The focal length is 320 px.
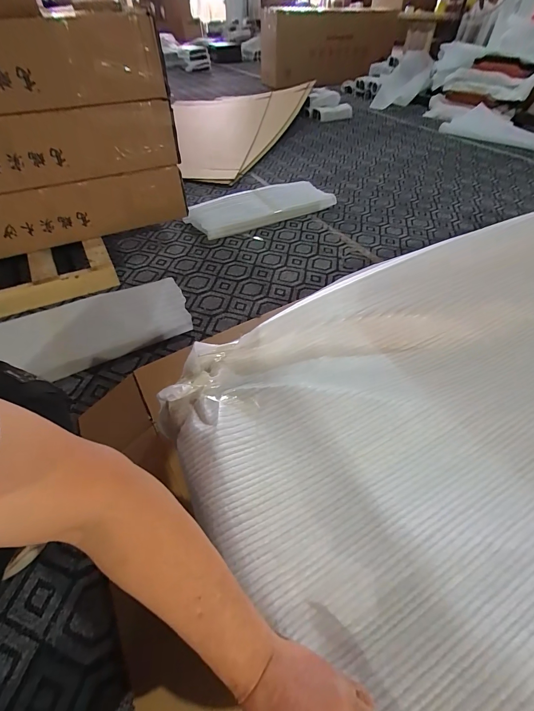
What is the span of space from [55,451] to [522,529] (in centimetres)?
55.0

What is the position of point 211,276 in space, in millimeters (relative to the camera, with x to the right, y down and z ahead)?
(-226, -324, 1316)

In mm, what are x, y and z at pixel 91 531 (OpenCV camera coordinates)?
(-152, 152, 279)

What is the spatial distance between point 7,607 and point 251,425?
0.556 metres

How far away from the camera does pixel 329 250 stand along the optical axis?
1.421 meters

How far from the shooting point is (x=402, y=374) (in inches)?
25.31

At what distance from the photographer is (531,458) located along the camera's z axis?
500 mm

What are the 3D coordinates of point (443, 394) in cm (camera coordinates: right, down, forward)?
(32.8, 7.3, 59.9)

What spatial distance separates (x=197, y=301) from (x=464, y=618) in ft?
3.571

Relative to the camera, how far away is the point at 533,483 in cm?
47.0

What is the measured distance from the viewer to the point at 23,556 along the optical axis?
0.620 metres

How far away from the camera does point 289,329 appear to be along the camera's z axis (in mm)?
658

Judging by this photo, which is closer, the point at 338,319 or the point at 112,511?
the point at 112,511

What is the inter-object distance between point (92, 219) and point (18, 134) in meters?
0.314

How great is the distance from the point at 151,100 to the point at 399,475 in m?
1.469

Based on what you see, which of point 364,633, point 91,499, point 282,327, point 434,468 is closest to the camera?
point 91,499

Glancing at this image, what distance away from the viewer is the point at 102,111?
1.101 m

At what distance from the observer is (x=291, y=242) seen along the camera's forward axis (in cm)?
147.5

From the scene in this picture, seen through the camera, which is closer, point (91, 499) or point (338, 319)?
point (91, 499)

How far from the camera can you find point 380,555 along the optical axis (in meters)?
0.412

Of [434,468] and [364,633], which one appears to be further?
[434,468]

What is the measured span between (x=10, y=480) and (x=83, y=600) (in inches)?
21.51

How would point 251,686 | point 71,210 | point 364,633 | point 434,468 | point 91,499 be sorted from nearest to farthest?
1. point 91,499
2. point 251,686
3. point 364,633
4. point 434,468
5. point 71,210
